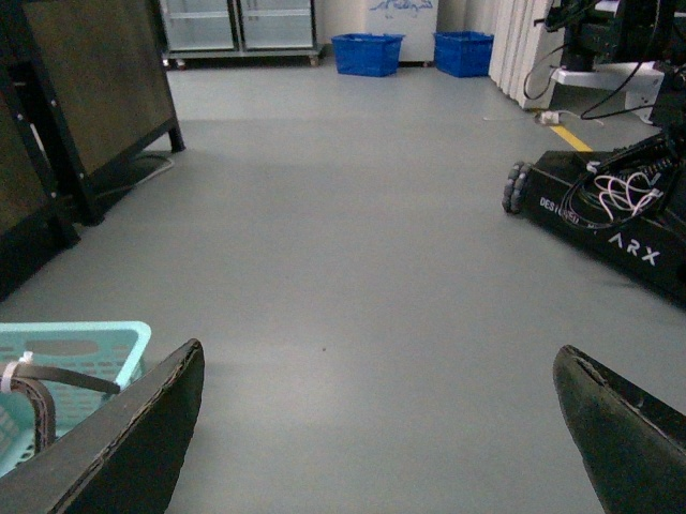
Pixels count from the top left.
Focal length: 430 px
### How far away from the viewer does point 160,376 sit? [centimetres] Return JSON.
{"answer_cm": 8.2}

### How far away from the viewer does point 65,150 sit? [centimetres] Return JSON.
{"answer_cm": 119.5}

### How far away from the viewer does point 85,429 sit? [centimetres] Return JSON.
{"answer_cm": 7.1}

### How far away from the viewer does point 619,466 sit? [centimetres] Return JSON.
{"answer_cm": 7.9}

### How far away from the viewer does point 652,456 sit? [centimetres] Return JSON.
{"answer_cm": 7.2}

